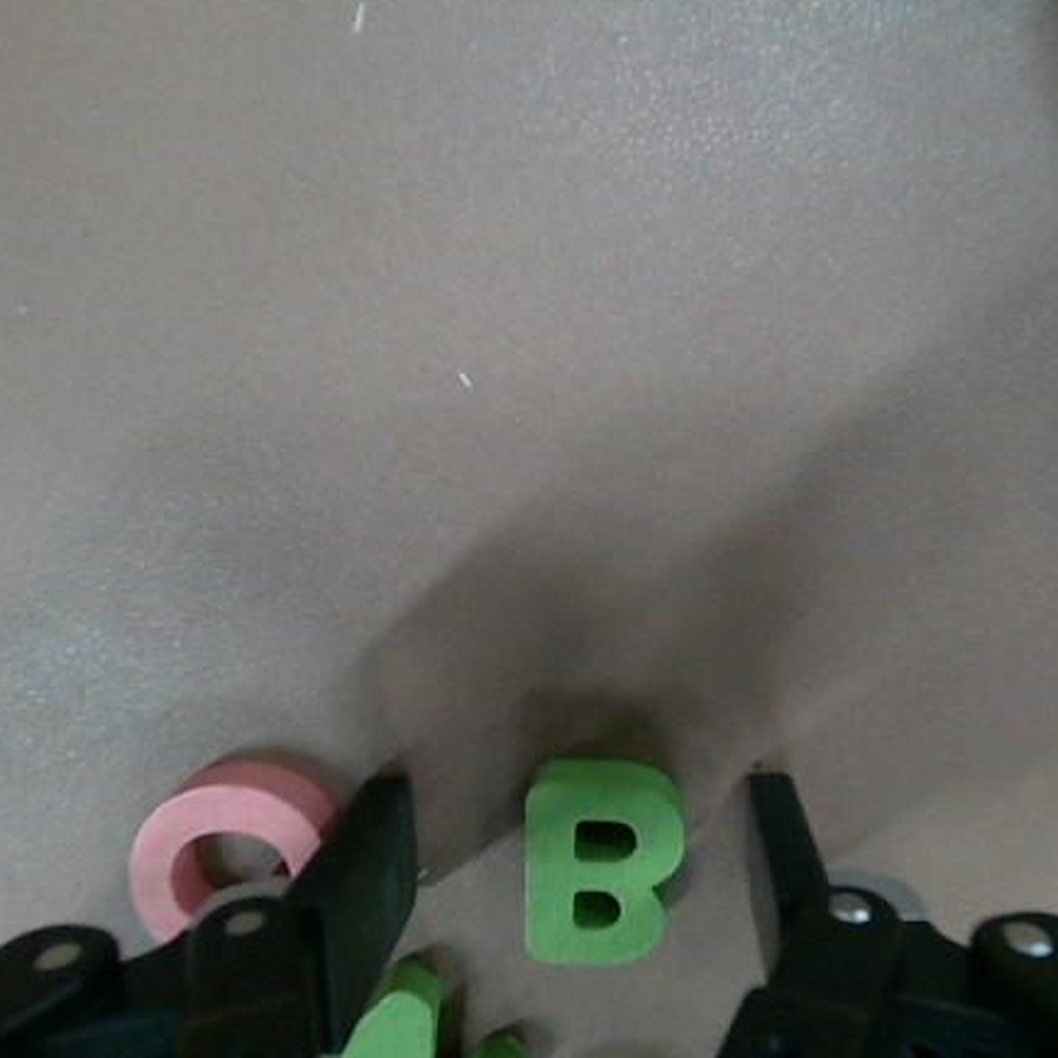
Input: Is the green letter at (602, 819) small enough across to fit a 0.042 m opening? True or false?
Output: True
